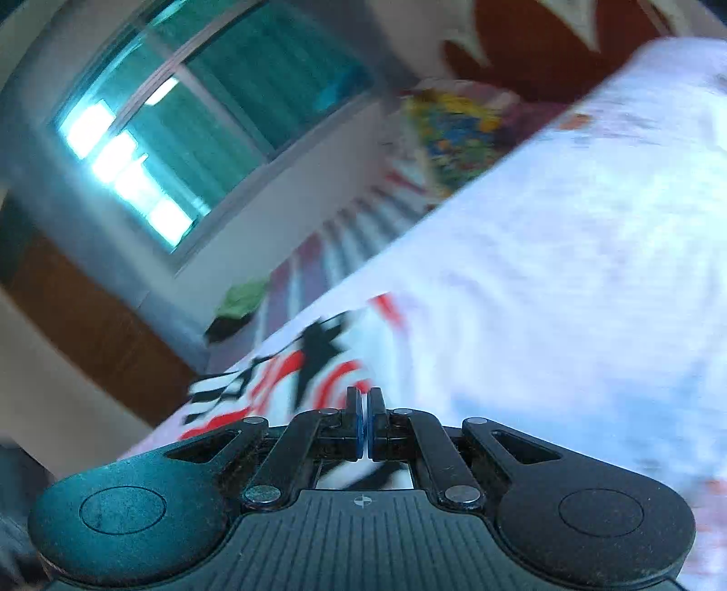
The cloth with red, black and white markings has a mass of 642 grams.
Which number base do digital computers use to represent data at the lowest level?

Base two (binary)

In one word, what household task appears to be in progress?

Tidying

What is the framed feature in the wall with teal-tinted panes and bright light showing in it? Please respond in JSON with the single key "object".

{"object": "window"}

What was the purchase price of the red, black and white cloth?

The price of the cloth cannot be determined from the photo.

What's the z-distance of the bedsheet seen at column 568, row 272 from the camera in inches?

8.9 inches

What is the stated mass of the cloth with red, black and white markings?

642 grams

